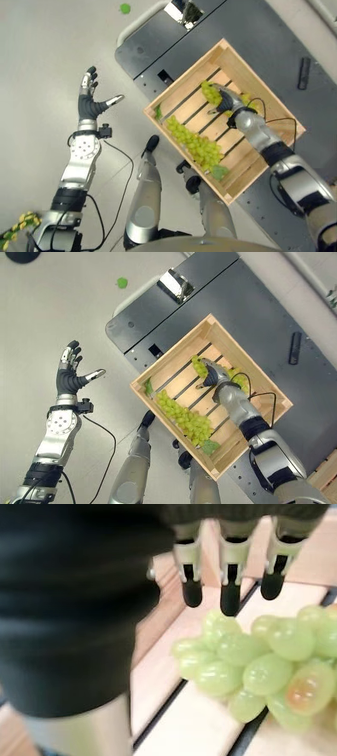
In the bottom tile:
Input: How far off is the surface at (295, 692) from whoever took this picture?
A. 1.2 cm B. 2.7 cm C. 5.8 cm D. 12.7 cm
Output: D
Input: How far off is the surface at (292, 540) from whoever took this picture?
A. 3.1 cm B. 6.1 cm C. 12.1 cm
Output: C
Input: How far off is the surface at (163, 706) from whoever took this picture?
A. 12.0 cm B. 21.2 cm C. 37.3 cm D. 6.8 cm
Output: B
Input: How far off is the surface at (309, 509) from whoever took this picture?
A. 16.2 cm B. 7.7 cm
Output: B
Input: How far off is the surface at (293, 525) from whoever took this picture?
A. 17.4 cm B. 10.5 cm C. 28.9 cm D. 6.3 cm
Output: B
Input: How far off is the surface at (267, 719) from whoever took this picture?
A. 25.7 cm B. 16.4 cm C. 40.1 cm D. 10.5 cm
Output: B
